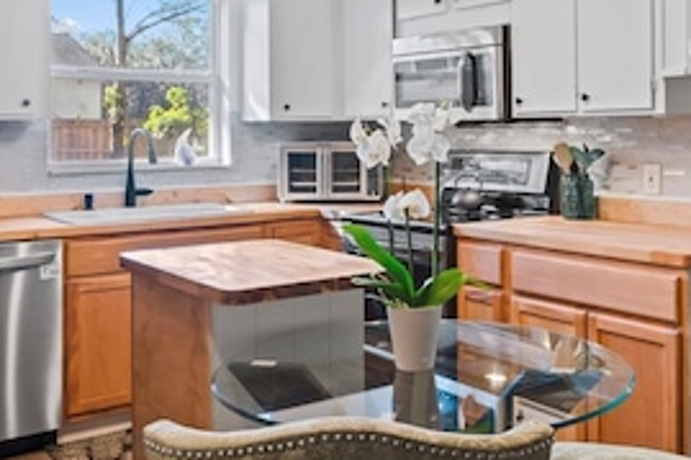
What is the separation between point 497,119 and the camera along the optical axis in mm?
3776

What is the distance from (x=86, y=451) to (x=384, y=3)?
249cm

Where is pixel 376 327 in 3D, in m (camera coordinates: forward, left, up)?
(2.33, -0.09, -0.25)

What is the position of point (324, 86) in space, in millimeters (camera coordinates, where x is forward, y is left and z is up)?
(4739, 103, 785)

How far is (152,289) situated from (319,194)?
81.6 inches

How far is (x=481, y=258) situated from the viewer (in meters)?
3.44

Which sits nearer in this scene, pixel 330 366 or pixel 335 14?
pixel 330 366

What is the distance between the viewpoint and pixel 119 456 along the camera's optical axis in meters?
3.68

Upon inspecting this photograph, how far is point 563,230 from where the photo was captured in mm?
3362

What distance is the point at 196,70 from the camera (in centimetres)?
473

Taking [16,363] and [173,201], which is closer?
[16,363]

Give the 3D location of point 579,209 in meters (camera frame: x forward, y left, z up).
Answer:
(3.64, -0.99, 0.09)

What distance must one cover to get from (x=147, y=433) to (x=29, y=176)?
3.40m

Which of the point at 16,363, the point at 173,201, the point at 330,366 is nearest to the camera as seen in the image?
the point at 330,366

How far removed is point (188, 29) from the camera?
472cm

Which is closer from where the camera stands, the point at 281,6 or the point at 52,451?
the point at 52,451

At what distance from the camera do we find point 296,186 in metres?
4.64

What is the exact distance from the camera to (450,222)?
3864 mm

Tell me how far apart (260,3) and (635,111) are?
2248mm

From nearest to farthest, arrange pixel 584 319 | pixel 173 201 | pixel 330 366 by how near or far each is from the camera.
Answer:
pixel 330 366 < pixel 584 319 < pixel 173 201

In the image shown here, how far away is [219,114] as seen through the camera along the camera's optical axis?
15.7 feet

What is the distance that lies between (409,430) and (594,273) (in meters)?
2.12

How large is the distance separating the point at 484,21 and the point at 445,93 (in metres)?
0.38
